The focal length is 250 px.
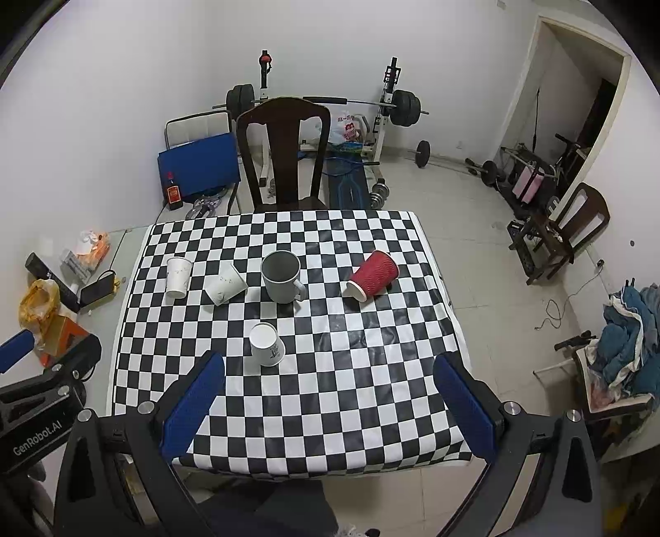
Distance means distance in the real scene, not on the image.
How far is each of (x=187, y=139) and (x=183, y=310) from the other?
1.042 metres

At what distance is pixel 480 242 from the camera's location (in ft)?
5.583

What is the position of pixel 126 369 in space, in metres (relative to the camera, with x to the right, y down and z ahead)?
(-0.465, 0.206, 0.422)

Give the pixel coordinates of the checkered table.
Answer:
(330, 413)

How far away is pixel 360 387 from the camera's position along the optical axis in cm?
46.4

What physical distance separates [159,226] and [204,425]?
23.45 inches

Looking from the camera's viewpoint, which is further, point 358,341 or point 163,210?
point 163,210

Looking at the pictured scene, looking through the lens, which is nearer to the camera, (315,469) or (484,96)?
(315,469)

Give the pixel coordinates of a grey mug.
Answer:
(281,276)

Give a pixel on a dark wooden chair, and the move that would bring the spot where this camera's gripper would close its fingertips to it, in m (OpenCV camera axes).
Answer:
[283,157], offset (-0.196, -0.571, 0.878)

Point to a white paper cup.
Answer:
[177,277]

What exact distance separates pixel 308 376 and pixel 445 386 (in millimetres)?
407

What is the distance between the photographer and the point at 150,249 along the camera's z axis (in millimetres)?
611

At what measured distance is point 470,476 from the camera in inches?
32.57

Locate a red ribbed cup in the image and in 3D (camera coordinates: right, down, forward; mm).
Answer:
(372, 275), at (95, -11, 534)

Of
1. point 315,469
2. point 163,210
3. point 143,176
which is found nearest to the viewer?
point 315,469

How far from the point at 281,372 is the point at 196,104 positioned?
1803mm

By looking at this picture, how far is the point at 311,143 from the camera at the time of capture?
6.368ft

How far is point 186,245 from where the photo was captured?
0.625 meters

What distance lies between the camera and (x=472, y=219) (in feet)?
6.048

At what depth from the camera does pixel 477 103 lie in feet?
5.564

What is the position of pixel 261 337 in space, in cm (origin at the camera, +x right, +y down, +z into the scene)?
(-11.5, 9.9, 42.4)
